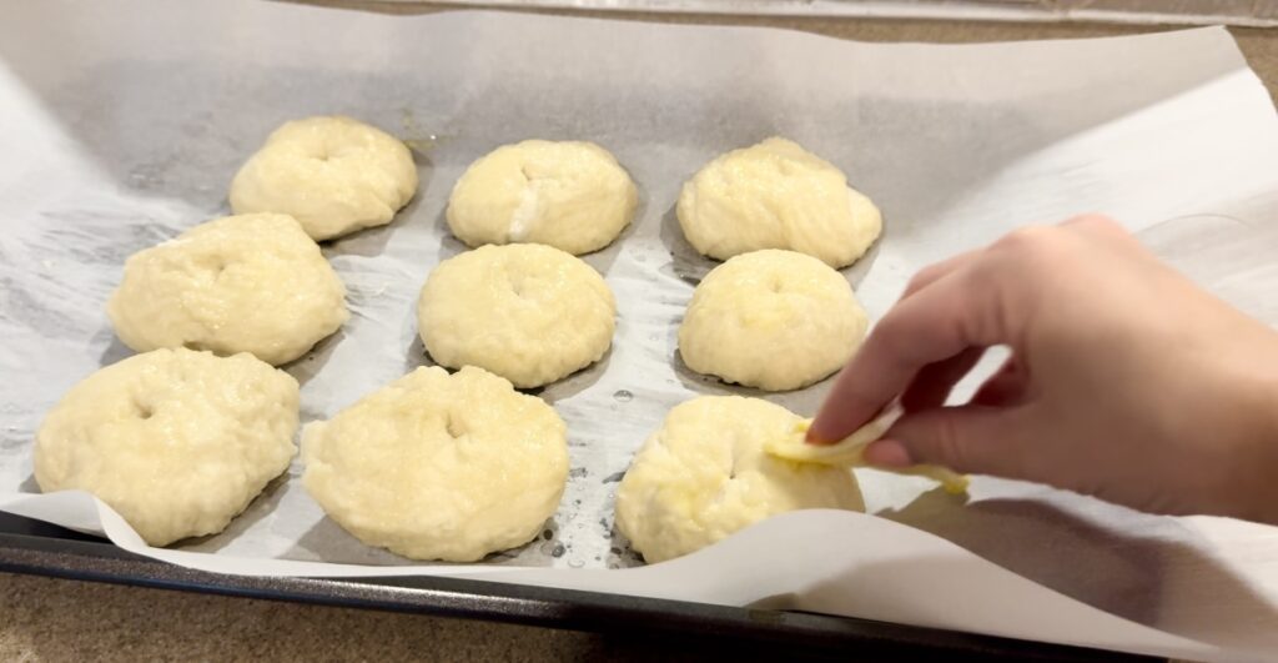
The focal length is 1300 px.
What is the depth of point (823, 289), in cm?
48.0
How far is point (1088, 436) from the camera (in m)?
0.298
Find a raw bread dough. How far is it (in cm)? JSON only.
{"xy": [439, 466], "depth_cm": 41.8}
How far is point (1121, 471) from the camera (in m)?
0.299
